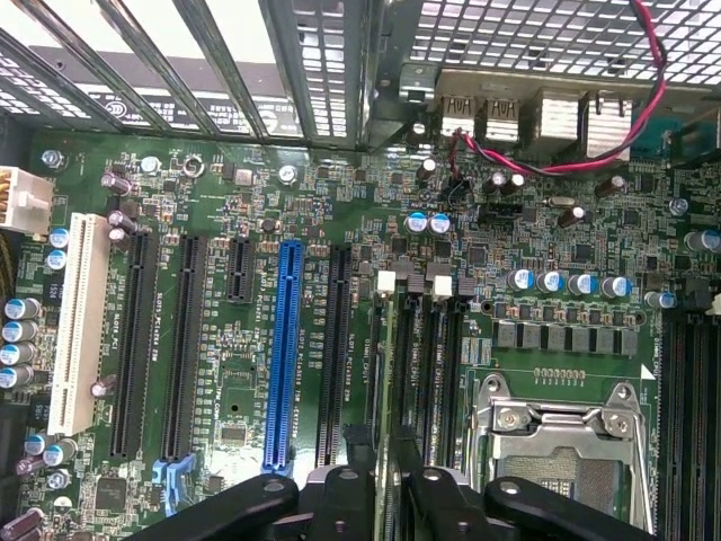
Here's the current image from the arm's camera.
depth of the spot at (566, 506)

8.5 cm

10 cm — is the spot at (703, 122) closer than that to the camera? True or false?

false

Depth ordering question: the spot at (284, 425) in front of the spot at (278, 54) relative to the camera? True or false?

false

